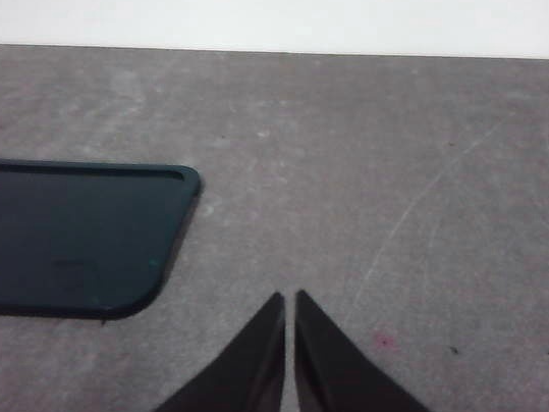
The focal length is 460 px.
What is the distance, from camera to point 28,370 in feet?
0.786

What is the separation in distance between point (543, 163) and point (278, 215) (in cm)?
25.6

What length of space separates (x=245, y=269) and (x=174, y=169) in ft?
0.433

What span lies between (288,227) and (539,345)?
0.562 feet

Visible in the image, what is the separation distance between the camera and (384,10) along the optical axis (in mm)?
644

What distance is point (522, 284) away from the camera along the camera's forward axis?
0.948 ft

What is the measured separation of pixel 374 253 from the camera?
1.029 ft

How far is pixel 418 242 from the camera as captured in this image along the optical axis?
1.062 feet

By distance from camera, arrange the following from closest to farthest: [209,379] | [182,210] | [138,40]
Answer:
[209,379] < [182,210] < [138,40]

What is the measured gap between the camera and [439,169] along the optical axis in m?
0.407

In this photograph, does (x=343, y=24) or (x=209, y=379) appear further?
(x=343, y=24)

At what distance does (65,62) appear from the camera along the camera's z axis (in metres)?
0.643

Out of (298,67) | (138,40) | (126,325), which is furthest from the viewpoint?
(138,40)

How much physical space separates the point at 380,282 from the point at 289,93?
1.076ft

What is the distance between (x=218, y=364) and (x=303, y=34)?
651 mm

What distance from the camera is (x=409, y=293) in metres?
0.283

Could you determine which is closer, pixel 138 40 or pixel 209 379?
pixel 209 379

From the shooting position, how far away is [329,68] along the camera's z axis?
0.633 meters

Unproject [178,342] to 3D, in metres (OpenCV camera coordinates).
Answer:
(-0.052, 0.074, 0.254)

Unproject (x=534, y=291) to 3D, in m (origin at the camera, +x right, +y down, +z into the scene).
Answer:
(0.161, 0.053, 0.284)

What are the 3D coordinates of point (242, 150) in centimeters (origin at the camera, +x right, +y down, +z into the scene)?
(-3.0, -5.3, 43.6)

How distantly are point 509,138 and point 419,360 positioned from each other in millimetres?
307

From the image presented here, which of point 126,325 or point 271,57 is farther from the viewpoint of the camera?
point 271,57
